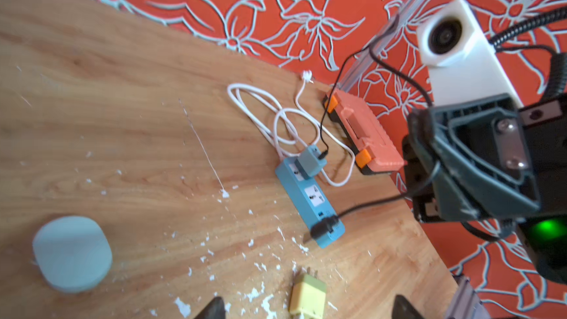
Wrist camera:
Operator: Suppose the photo is turned upside down. Does the blue power strip end up nearer the bottom than the yellow plug adapter? Return JSON.
Robot: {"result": "yes"}
Operator: Suppose a haze effect is added that grows stronger toward the top of the picture; which of the yellow plug adapter or the blue power strip looks hazier? Return JSON.
Robot: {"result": "the blue power strip"}
